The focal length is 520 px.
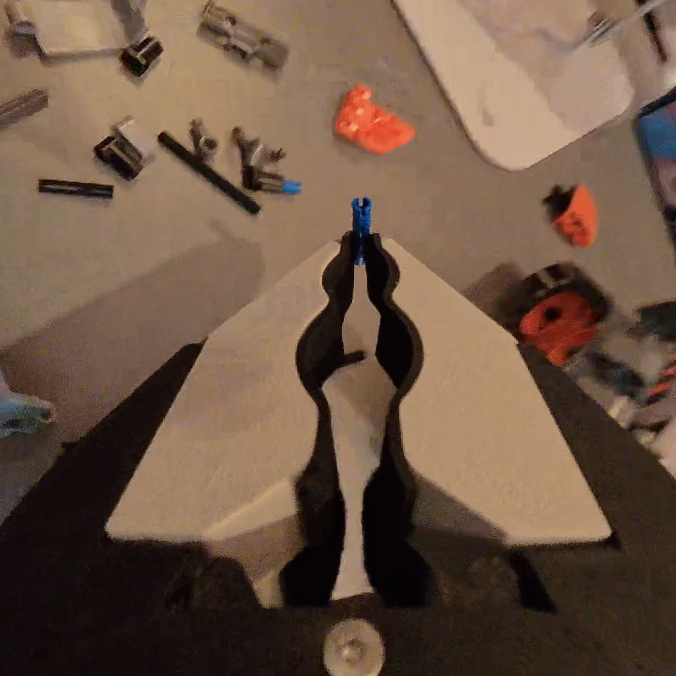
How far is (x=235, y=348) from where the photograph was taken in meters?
0.094

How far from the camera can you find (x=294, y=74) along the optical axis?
0.756 feet

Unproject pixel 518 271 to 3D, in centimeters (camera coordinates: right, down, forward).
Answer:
(9.7, -3.7, 27.2)

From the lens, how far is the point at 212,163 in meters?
0.208

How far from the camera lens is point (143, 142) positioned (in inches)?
7.52

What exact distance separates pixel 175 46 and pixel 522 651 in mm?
233

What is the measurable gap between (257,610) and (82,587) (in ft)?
0.070

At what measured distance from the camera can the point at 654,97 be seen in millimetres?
358

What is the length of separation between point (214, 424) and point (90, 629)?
0.029 m

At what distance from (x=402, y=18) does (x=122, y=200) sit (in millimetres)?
180

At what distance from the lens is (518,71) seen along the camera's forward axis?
291mm

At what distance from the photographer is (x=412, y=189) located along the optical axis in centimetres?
25.0

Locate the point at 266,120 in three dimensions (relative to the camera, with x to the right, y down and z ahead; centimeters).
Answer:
(-3.1, -9.6, 22.1)

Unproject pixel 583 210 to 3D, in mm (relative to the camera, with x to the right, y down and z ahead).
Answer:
(140, -74, 286)

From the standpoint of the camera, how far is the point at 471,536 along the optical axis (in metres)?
0.068

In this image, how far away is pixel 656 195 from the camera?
33.6 centimetres
